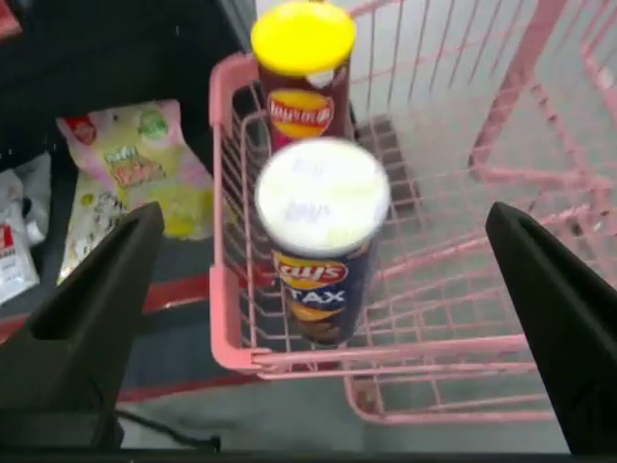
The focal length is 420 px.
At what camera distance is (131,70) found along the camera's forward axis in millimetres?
621

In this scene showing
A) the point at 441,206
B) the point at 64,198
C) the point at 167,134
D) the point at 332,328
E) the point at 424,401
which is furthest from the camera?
the point at 441,206

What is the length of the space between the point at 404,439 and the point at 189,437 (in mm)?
486

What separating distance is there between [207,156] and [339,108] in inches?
15.34

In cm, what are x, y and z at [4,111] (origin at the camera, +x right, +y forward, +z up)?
(-48.0, 65.6, 19.0)

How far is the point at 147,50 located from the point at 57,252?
344mm

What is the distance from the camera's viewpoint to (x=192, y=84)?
65.2 centimetres

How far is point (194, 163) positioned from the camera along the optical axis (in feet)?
1.629

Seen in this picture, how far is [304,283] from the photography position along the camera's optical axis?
255 millimetres

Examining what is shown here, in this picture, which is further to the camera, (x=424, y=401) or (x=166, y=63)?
(x=424, y=401)

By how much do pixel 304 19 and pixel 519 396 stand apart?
2.728ft

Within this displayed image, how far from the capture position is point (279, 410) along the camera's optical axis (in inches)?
37.75

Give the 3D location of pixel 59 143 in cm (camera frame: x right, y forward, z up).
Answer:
(-43.1, 72.3, 15.2)

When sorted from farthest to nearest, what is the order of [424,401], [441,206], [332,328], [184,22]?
[441,206]
[424,401]
[184,22]
[332,328]

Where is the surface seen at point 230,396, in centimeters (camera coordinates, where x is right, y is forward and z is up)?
(-18.2, 99.3, -38.9)

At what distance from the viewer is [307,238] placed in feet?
0.679

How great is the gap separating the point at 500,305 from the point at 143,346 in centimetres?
80.8

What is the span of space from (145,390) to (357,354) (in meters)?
0.850

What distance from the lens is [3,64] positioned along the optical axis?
1.936 feet

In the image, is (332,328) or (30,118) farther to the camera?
(30,118)

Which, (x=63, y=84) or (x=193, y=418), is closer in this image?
(x=63, y=84)

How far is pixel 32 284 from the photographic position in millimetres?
640

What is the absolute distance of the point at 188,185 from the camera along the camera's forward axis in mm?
520
